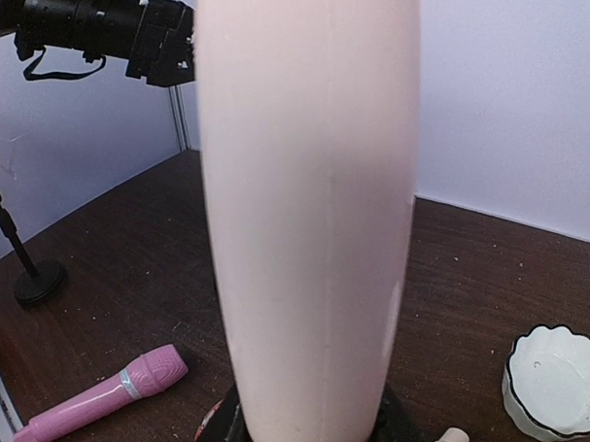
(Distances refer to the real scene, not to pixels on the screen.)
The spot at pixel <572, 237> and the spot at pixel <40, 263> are 38.9 inches apart.
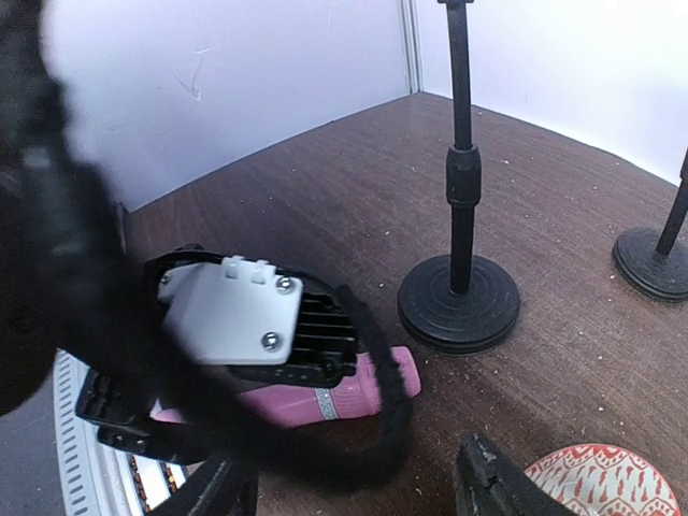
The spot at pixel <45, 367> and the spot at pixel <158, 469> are 9.2 inches apart.
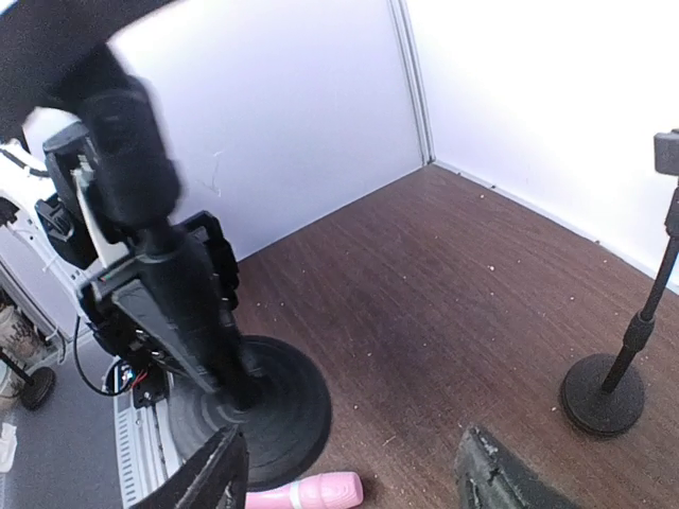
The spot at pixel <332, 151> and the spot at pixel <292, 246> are 9.3 inches apart.
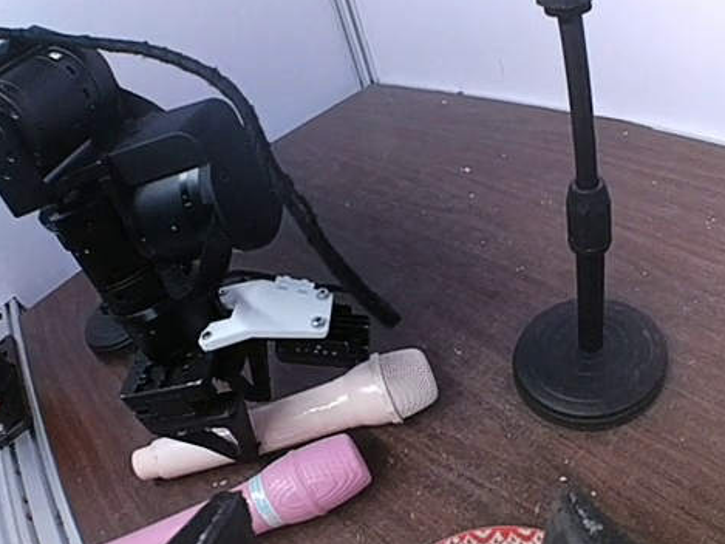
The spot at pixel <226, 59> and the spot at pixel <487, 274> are 22.6 inches apart.
